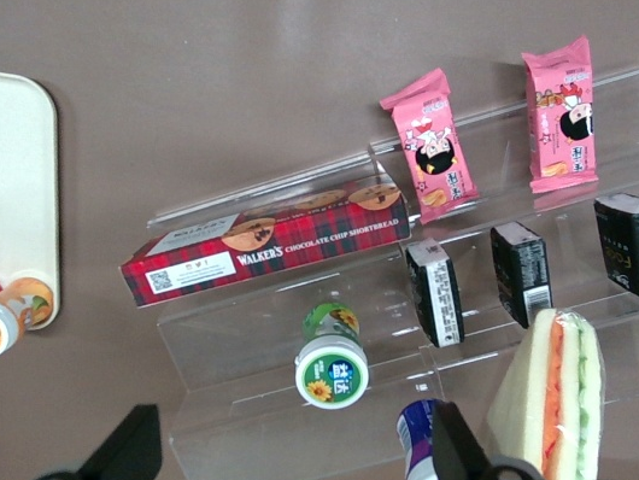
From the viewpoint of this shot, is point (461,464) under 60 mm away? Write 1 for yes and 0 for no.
0
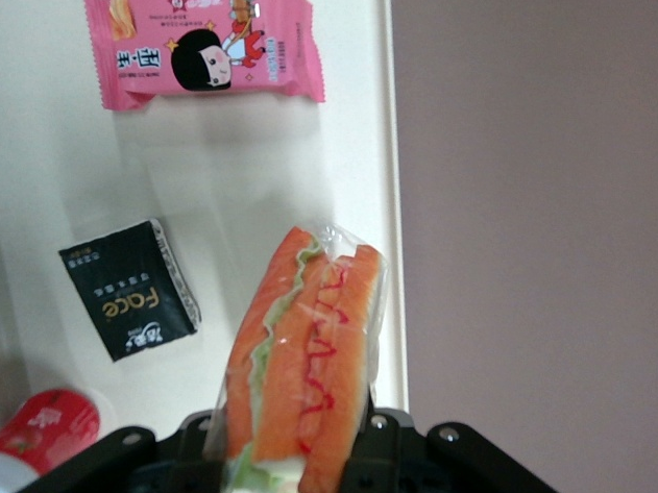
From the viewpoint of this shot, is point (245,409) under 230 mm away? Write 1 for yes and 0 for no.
1
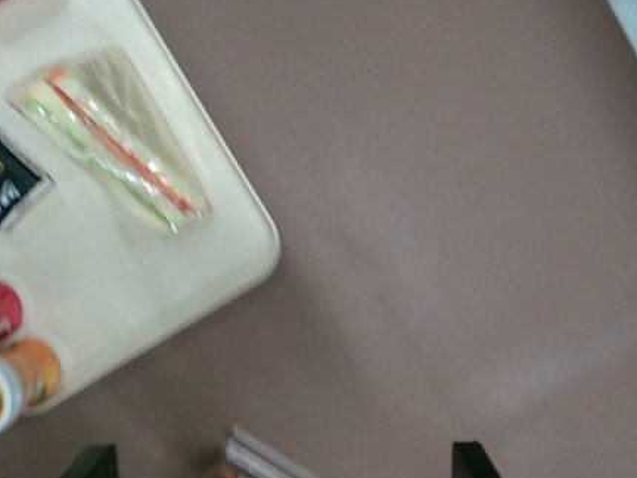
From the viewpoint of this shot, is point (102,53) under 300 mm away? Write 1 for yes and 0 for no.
0
